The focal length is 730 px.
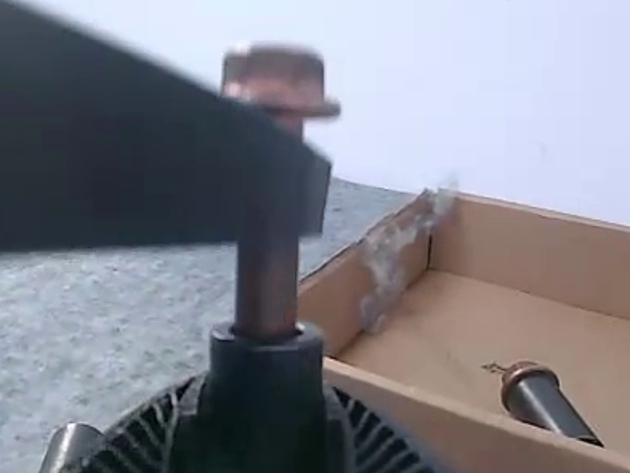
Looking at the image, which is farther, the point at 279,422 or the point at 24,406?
the point at 24,406

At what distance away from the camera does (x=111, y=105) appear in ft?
0.270

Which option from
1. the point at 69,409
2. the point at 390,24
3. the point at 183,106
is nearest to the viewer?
the point at 183,106

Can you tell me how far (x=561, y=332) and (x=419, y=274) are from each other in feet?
0.250

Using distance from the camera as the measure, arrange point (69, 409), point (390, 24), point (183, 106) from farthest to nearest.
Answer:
1. point (390, 24)
2. point (69, 409)
3. point (183, 106)

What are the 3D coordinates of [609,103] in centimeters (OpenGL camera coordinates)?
(16.5, 7.4, -41.4)

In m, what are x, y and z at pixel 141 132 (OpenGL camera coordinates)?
(-0.021, 0.012, -0.085)

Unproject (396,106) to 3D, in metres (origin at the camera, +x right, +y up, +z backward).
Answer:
(0.053, 0.085, -0.477)

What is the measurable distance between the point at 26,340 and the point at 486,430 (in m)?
0.220

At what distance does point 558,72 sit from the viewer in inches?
16.56

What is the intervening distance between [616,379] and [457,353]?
0.206 feet

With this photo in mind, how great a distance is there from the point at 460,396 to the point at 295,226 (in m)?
0.194

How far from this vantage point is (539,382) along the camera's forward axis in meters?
0.264

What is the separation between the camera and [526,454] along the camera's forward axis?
0.206 m

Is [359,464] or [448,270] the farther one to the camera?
[448,270]

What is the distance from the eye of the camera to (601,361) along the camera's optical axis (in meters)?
0.308

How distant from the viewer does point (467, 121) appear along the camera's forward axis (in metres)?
0.458

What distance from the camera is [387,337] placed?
329 millimetres

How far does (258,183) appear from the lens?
10.6 cm

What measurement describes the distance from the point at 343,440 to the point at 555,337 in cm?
23.8

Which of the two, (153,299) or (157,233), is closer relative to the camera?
(157,233)

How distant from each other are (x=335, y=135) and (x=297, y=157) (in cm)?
39.9

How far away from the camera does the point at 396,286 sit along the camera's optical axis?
0.353 metres
